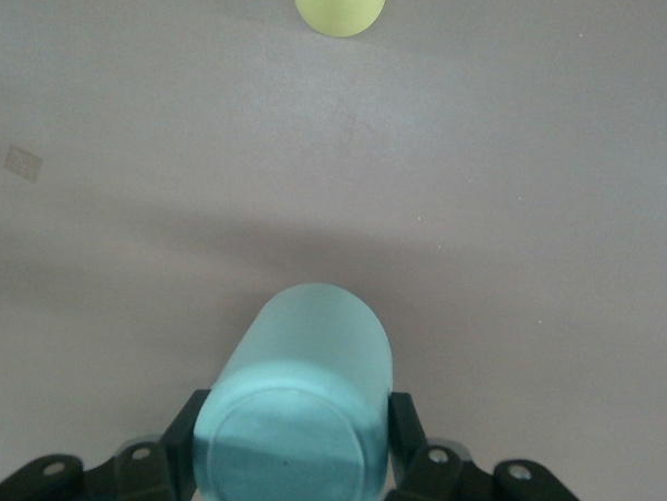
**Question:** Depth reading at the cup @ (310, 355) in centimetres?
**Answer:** 12.7 centimetres.

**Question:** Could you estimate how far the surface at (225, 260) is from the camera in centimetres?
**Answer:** 39.3 centimetres.

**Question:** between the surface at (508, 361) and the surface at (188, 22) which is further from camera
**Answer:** The surface at (508, 361).

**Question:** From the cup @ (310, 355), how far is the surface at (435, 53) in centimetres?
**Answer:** 31.5 centimetres.

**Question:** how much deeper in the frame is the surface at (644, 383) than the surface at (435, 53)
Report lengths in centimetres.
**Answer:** 5.8 centimetres.

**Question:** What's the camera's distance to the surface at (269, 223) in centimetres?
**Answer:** 38.6 centimetres.

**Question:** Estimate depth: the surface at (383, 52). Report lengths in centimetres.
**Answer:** 35.7 centimetres.

